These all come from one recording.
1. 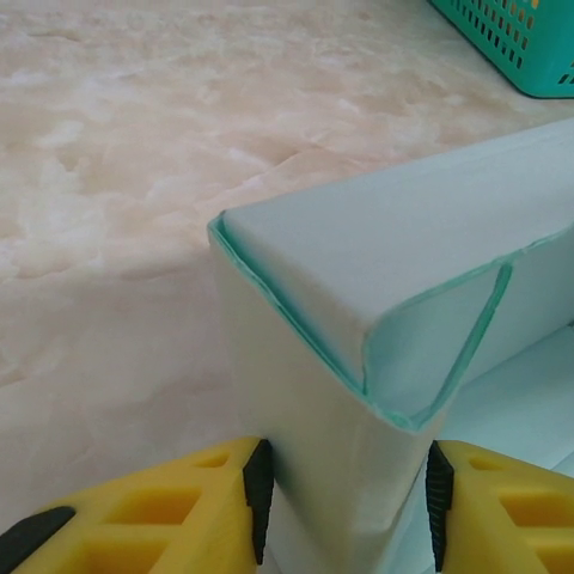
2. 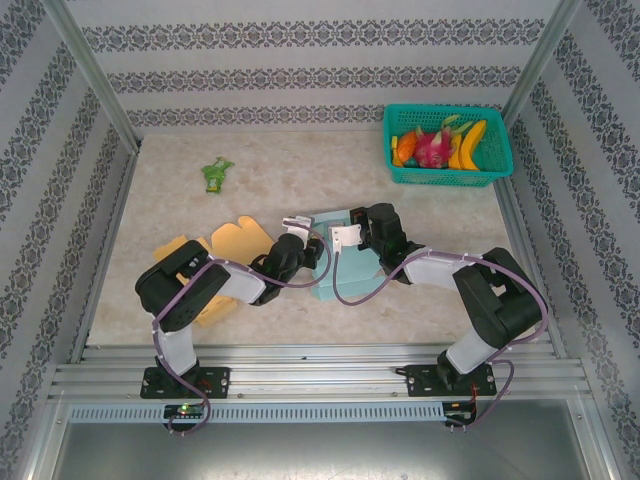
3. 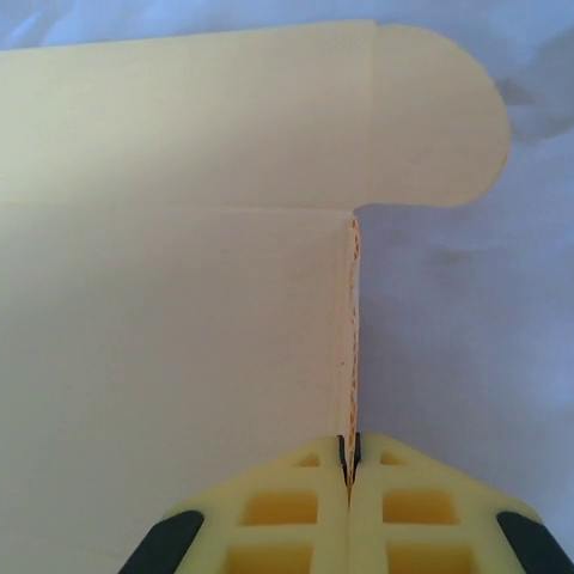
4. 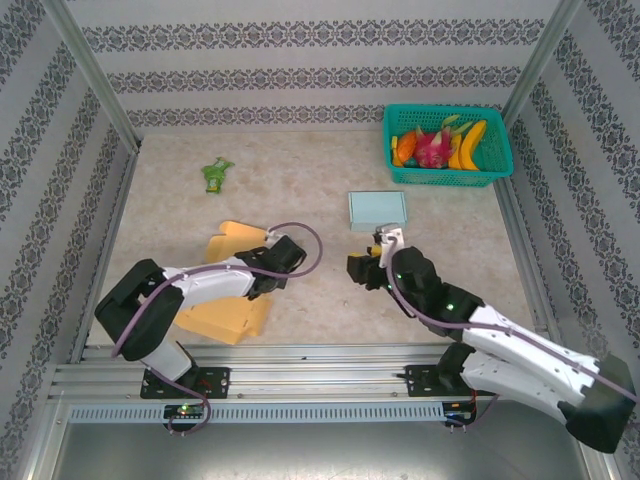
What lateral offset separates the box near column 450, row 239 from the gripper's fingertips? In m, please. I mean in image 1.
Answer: Right 0.014 m.
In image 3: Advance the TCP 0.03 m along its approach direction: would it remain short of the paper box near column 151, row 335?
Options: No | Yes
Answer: Yes
